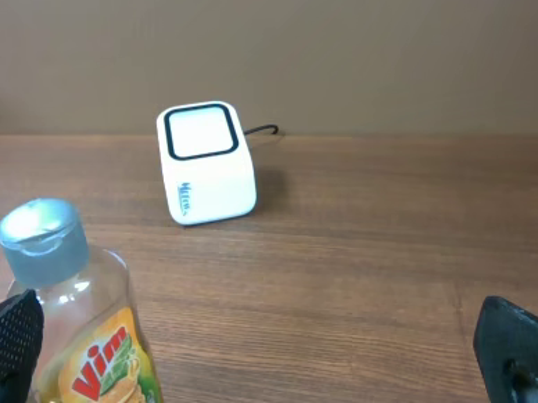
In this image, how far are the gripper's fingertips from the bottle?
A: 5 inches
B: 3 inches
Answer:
A
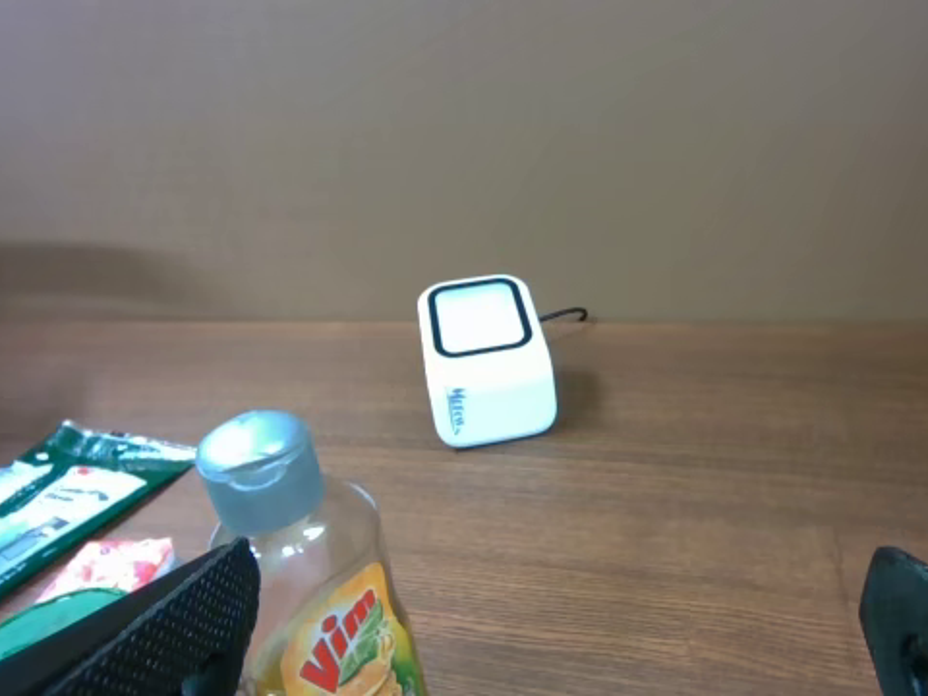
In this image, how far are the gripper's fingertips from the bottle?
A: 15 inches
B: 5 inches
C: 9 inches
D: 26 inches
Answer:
B
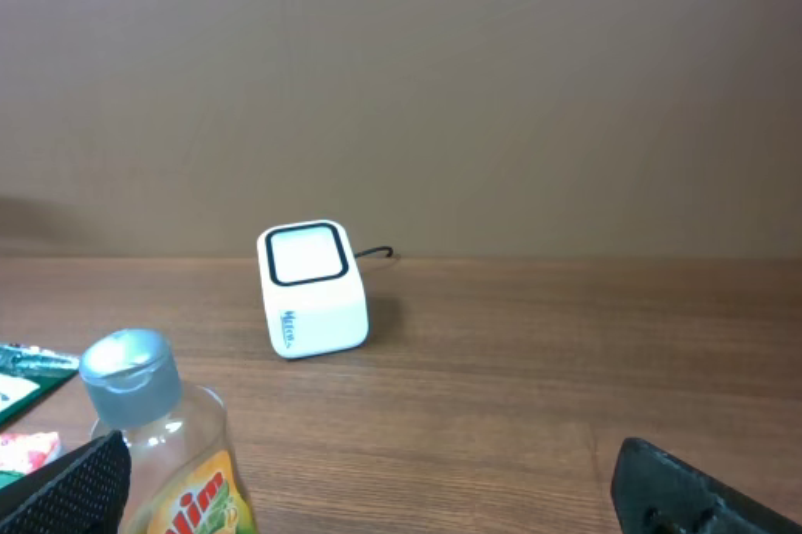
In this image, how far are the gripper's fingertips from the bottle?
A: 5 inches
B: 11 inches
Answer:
A
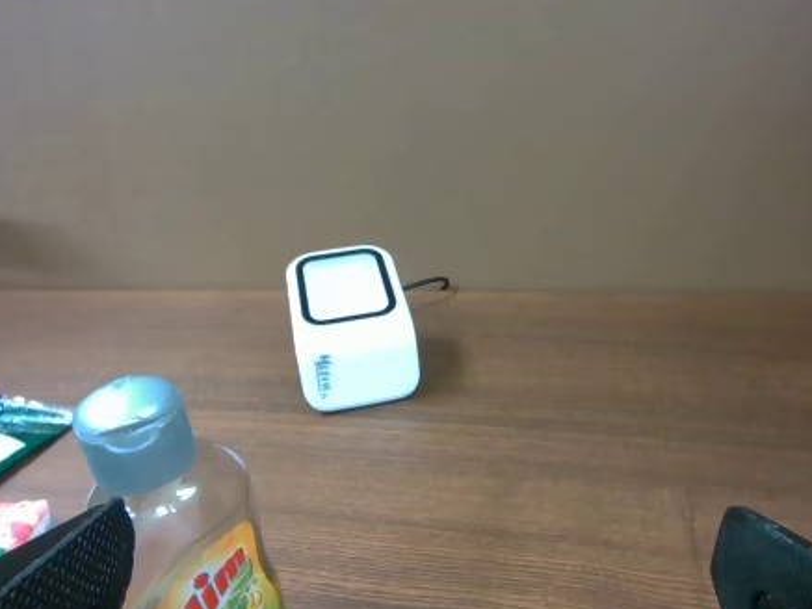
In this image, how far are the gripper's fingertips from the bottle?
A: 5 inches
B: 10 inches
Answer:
A
